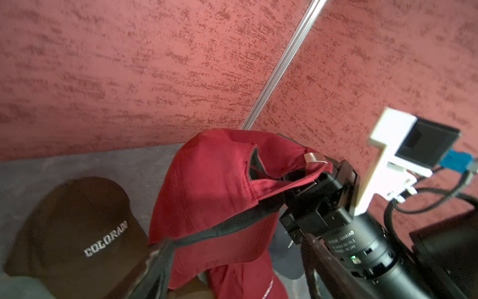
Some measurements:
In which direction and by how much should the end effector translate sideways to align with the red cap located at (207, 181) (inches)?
My estimate is 1.1 inches left.

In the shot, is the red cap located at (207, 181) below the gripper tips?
No.

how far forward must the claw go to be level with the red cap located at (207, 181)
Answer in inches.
Roughly 2.4 inches.

